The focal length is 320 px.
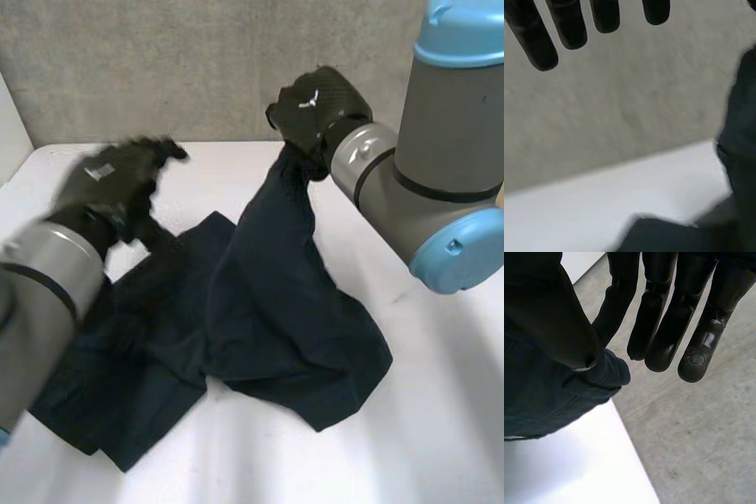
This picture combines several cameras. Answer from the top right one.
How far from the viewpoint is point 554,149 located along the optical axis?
720mm

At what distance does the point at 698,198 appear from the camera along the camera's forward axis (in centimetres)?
51.0

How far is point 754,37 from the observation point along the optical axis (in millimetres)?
790

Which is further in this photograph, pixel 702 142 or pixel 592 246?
pixel 702 142

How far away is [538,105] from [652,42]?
0.290m

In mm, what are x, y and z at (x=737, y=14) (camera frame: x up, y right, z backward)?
(282, 269, -765)

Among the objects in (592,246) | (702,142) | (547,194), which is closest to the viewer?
(592,246)

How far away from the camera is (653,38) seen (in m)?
0.728

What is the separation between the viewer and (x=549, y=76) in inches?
27.10

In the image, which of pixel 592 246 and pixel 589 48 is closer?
pixel 592 246

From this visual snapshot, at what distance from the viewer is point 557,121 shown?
27.93 inches

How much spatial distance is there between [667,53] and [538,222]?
45.8cm

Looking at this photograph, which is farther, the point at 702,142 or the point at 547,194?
the point at 702,142

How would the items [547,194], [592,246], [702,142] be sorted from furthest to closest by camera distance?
[702,142], [547,194], [592,246]

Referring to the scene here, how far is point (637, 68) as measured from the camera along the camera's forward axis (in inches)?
28.78

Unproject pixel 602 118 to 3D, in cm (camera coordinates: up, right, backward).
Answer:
(1.6, -6.3, -73.3)

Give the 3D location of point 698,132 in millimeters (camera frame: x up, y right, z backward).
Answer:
(-17, 178, -801)

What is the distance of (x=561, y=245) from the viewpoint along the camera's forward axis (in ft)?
1.514

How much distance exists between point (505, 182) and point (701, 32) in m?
0.565

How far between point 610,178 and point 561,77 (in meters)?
0.242

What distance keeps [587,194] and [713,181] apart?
0.246m

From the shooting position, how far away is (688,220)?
454 mm

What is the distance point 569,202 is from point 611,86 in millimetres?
273
